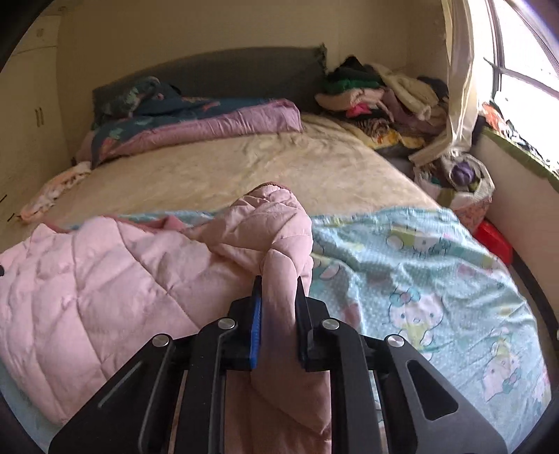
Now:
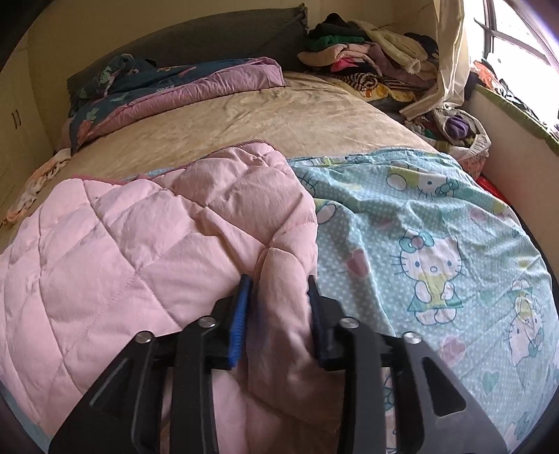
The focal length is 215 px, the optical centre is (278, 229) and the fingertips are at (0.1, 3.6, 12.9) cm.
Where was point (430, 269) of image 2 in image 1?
[414, 320]
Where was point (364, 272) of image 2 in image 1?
[357, 321]
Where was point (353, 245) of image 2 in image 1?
[350, 299]
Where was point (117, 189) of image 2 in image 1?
[151, 237]
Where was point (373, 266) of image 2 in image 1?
[365, 316]
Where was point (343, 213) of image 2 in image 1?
[345, 273]
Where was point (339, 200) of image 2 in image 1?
[342, 260]
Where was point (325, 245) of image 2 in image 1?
[328, 297]
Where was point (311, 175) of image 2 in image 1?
[321, 236]
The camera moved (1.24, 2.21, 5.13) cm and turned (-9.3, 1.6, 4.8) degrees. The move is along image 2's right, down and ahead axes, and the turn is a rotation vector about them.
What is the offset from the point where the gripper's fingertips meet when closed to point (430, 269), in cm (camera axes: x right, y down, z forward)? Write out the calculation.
Same point in image 1: (414, 320)
Lens distortion: too large to triangulate
Depth by eye ≈ 17.8 cm
Right of the camera ≈ 15.8 cm
Down from the camera ≈ 4.1 cm
From the fingertips = (right, down, depth) - fingertips = (15.8, 4.1, 17.8) - (0.1, 3.6, 12.9) = (15.7, 0.5, 4.9) cm
Between the fingers? no
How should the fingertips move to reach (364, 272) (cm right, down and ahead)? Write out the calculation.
Same point in image 1: (357, 321)
Lens distortion: too large to triangulate
Depth by eye ≈ 17.9 cm
Right of the camera ≈ 7.8 cm
Down from the camera ≈ 3.9 cm
From the fingertips = (right, down, depth) - fingertips = (7.8, 3.9, 17.9) - (0.1, 3.6, 12.9) = (7.7, 0.3, 5.0) cm
Between the fingers? no
